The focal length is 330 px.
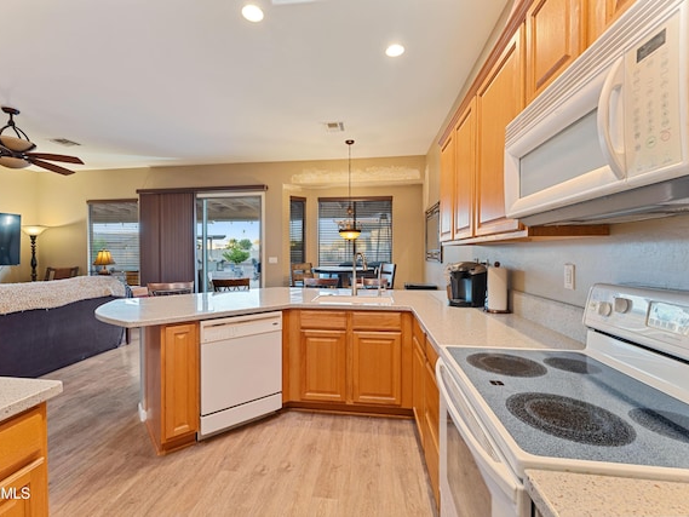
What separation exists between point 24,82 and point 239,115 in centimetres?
191

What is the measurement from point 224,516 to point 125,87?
3.55 metres

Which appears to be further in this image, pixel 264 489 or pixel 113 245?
pixel 113 245

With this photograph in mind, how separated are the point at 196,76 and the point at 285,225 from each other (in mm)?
2851

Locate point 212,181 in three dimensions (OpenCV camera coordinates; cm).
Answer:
(-231, -135, 560)

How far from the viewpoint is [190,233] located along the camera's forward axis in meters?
5.60

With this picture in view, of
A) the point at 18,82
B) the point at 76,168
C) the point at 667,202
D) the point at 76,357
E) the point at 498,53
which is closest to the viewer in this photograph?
the point at 667,202

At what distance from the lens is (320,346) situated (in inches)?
96.8

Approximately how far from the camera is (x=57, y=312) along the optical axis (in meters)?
3.21

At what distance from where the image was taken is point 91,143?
4.53 m

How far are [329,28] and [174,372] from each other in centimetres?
251

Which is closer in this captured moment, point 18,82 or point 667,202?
point 667,202

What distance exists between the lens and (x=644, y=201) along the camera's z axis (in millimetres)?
684

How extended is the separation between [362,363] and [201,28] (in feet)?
8.66

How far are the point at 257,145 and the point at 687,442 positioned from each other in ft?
16.2

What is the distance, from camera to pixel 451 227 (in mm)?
2335

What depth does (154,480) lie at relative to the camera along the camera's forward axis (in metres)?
1.77

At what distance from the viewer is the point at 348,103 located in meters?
3.43

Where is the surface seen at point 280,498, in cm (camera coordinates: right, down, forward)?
(-33, 123, 167)

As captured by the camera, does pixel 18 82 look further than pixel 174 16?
Yes

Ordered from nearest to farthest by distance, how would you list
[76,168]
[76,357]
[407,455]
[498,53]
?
1. [498,53]
2. [407,455]
3. [76,357]
4. [76,168]

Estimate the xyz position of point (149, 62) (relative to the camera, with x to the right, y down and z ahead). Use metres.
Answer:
(-1.61, -1.62, 2.62)

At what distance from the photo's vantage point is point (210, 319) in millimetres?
2070
